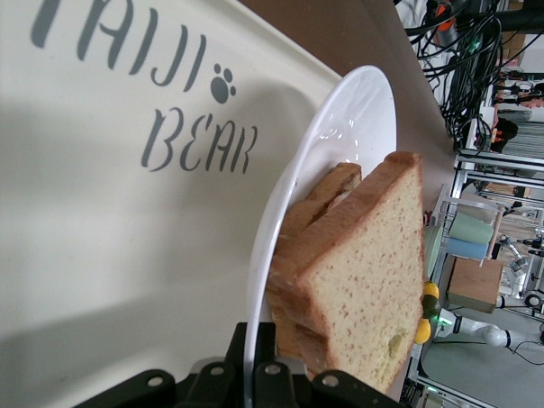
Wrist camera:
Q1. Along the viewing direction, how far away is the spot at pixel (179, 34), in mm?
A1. Looks like 162 mm.

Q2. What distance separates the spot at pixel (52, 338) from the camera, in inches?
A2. Maybe 5 in.

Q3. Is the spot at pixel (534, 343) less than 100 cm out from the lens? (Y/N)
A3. N.

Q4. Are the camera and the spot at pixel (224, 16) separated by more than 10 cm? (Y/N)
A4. Y.

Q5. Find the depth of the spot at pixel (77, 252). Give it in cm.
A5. I'd estimate 14 cm.

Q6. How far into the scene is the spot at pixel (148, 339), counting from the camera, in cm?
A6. 18 cm, roughly.

